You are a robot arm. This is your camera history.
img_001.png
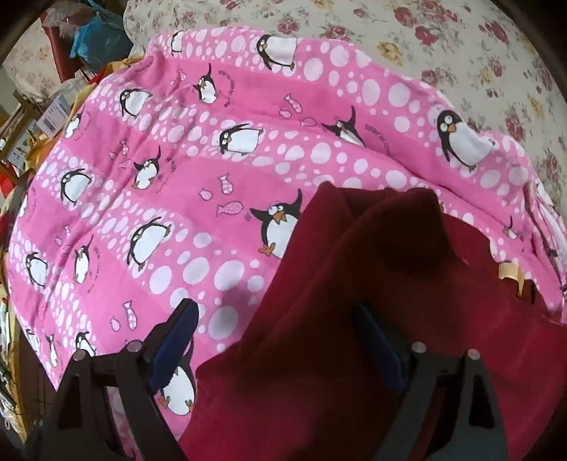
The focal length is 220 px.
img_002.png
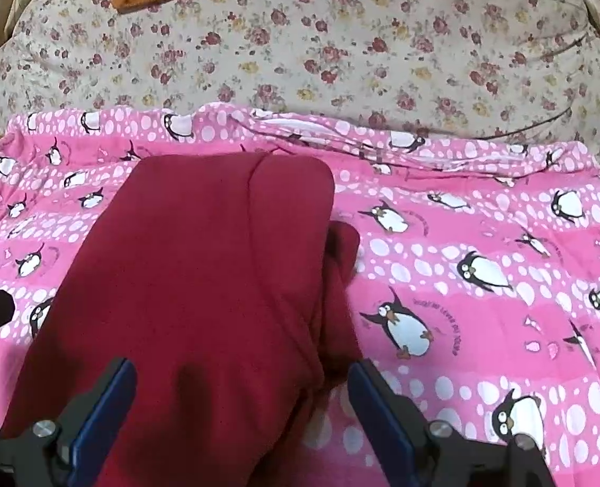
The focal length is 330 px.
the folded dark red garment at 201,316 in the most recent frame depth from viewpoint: 0.153 m
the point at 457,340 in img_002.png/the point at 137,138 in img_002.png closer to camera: the point at 457,340 in img_002.png
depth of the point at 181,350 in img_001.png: 0.085 m
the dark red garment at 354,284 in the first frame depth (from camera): 0.116 m
